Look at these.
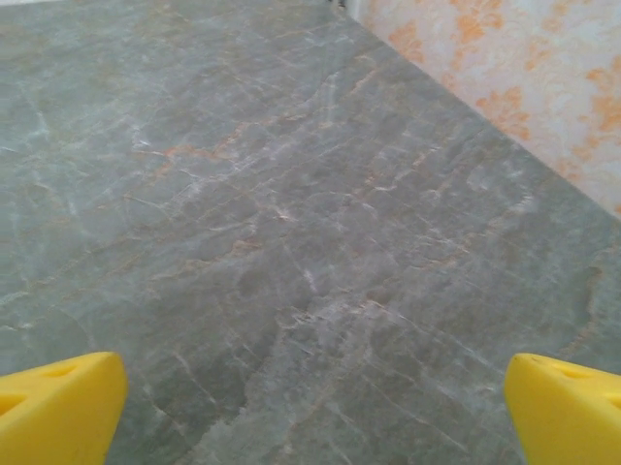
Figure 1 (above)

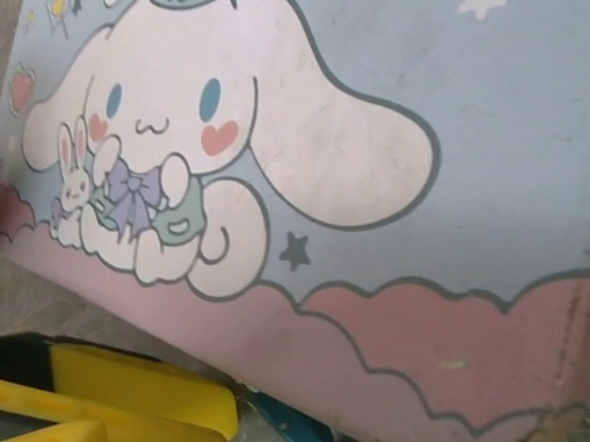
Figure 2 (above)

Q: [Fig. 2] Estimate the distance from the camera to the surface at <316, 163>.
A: 0.079 metres
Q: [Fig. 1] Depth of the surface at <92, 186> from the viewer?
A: 0.201 metres
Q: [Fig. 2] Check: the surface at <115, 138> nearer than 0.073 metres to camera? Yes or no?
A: No
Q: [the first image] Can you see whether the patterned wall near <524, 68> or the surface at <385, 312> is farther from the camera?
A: The patterned wall near <524, 68>
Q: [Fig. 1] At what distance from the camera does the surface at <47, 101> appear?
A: 0.248 metres
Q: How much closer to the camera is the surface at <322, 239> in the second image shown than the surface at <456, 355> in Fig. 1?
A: 0.078 metres
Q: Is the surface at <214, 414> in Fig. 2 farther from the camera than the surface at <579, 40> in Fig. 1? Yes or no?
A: No
